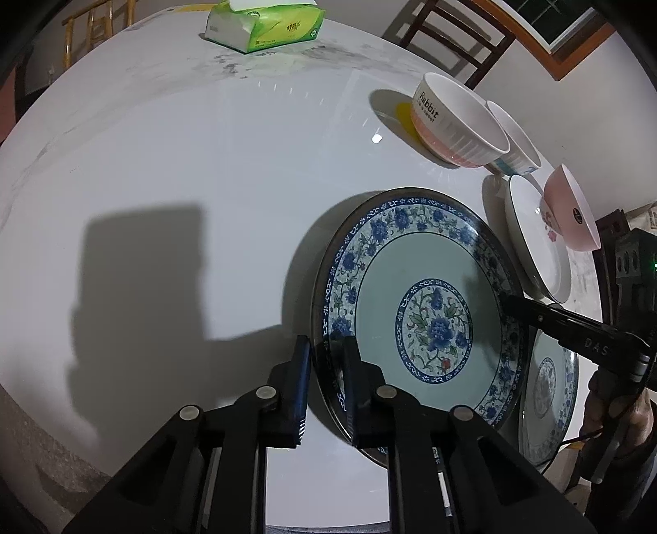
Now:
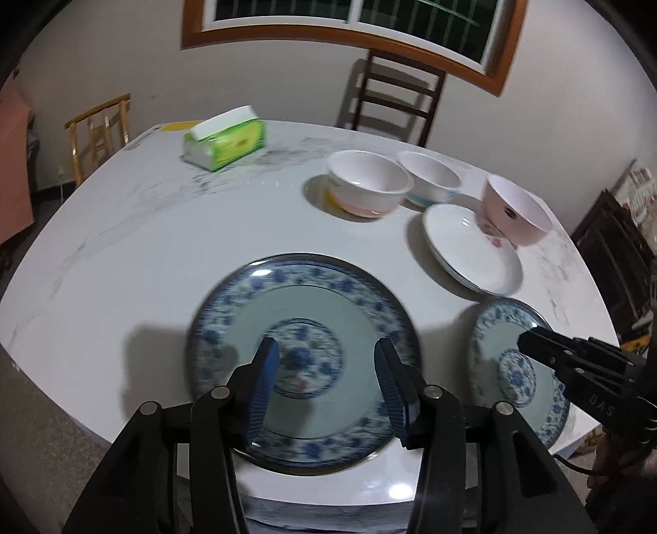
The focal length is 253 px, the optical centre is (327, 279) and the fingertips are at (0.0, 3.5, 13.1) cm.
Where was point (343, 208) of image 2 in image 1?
[424, 140]
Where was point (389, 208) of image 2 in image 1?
[478, 162]
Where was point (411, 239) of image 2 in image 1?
[488, 204]
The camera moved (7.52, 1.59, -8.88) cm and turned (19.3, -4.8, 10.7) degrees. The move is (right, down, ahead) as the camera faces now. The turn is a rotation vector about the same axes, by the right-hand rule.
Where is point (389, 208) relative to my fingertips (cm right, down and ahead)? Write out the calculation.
In image 1: (478, 162)
Lens distortion: too large to triangulate
Depth by eye ≈ 30.5 cm
Right of the camera ≈ 7.8 cm
Down from the camera ≈ -9.0 cm
From the fingertips = (right, down, depth) − fingertips = (7.8, -9.0, 30.5) − (0.0, 3.5, 13.1) = (7.8, -12.5, 17.4) cm
Is that point where the fingertips would close? no
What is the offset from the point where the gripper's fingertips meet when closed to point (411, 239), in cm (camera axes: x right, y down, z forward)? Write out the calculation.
In image 1: (488, 204)
Lens distortion: too large to triangulate
Depth by eye ≈ 32.8 cm
Right of the camera ≈ 11.4 cm
Down from the camera ≈ -5.4 cm
From the fingertips = (right, down, depth) − fingertips = (11.4, -5.4, 32.8) − (0.0, 3.5, 13.1) = (11.4, -8.9, 19.7) cm
Is that point where the fingertips would close? no
